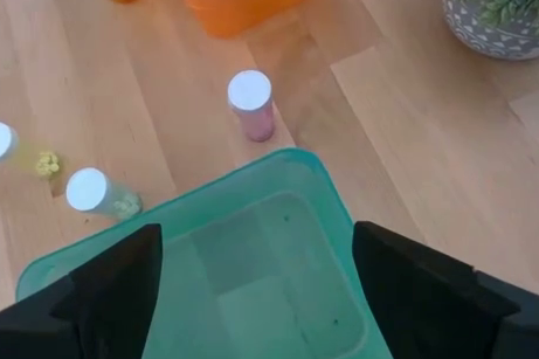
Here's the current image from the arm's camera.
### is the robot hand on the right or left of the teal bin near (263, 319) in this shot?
left

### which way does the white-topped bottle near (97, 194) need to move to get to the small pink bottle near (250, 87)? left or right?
right

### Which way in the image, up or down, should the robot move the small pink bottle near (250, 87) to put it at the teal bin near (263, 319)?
down

